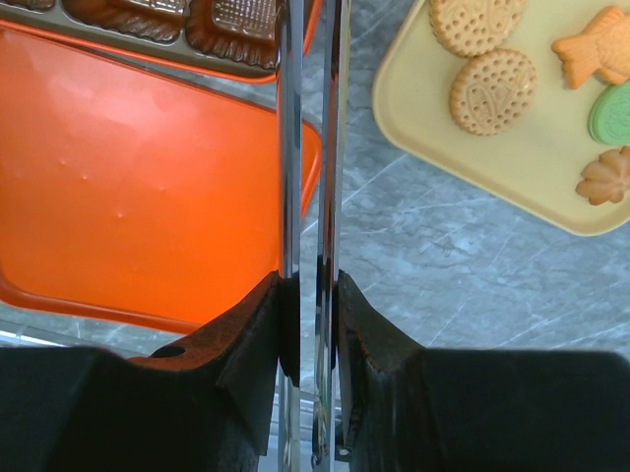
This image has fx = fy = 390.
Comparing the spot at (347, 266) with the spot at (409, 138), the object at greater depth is the spot at (347, 266).
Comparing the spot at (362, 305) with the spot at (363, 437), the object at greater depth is the spot at (362, 305).
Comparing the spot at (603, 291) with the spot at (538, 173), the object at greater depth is the spot at (603, 291).
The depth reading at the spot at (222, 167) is 233 mm.
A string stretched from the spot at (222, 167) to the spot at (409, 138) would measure 114 mm.
